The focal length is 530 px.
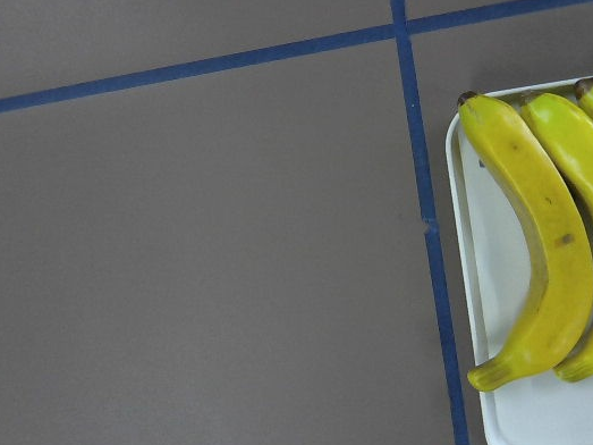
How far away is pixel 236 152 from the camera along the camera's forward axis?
0.381 m

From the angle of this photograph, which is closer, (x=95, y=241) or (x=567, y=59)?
(x=567, y=59)

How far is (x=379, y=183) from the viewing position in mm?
369

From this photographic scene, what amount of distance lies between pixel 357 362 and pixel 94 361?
0.667 ft

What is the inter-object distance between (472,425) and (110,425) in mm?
275

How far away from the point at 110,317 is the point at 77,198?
0.308ft

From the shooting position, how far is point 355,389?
0.389 metres

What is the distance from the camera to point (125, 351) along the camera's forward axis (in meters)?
0.412

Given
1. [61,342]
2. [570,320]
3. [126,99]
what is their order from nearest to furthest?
[570,320]
[126,99]
[61,342]

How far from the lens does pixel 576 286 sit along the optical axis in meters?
0.327

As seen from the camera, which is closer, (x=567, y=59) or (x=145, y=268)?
(x=567, y=59)

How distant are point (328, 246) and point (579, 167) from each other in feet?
0.561

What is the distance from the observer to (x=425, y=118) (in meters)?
0.359

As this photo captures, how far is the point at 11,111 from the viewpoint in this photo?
0.402 meters

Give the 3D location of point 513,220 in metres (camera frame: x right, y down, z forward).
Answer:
(0.150, -0.001, 0.360)

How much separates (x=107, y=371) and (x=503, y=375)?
0.291 meters

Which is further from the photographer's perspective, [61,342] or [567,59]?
[61,342]

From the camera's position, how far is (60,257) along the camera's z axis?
0.411 metres

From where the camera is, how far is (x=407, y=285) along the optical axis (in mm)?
375

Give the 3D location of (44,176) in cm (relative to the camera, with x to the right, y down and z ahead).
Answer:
(-19.0, -3.5, 40.5)

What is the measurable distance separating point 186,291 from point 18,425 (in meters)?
0.182

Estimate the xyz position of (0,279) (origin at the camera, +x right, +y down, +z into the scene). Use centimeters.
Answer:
(-23.1, 4.5, 42.0)

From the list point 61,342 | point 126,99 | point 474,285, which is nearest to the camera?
point 474,285
